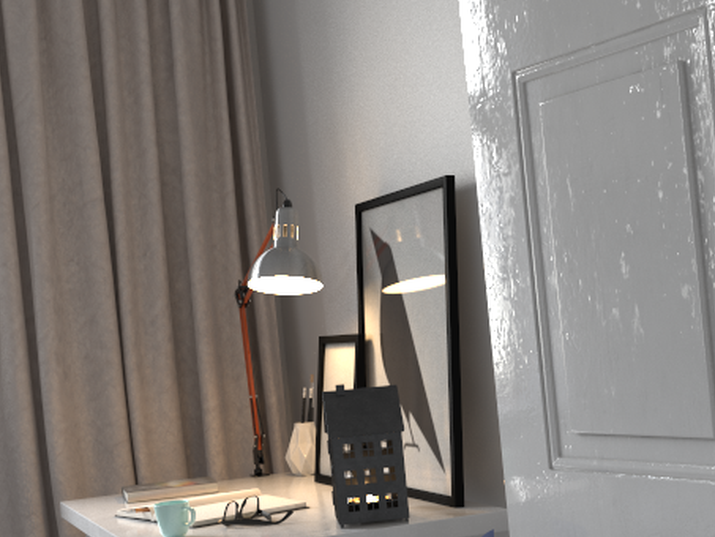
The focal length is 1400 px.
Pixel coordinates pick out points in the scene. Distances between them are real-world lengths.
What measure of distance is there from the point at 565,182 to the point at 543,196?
69mm

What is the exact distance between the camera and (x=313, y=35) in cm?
340

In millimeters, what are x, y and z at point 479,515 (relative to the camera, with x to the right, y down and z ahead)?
(215, 437, 2466)

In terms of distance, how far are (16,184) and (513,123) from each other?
1.77m

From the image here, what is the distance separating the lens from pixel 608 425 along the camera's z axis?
1989mm

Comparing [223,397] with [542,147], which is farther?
[223,397]

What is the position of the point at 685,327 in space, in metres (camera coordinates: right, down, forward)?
(0.43, 0.08, 1.84)

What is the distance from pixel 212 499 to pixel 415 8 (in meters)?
1.07

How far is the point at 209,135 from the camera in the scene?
3.67 meters

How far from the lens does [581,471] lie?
6.74 ft

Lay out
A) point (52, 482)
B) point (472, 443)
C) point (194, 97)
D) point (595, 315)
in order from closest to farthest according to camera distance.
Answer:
point (595, 315) < point (472, 443) < point (52, 482) < point (194, 97)

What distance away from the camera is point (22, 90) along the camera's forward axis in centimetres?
346

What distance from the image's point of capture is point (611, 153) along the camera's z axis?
195 centimetres

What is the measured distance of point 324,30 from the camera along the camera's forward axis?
10.9 ft

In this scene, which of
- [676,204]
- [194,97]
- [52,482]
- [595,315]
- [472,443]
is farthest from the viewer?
[194,97]

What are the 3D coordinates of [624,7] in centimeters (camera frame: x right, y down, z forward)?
(36, -35, 191)

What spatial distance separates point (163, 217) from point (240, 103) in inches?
14.1

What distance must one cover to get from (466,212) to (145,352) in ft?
3.95

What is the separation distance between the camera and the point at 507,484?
2215 mm

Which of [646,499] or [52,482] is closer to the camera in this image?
[646,499]

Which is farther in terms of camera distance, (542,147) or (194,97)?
(194,97)

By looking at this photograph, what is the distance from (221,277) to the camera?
3.63 meters

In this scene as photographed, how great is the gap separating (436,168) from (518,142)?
64cm
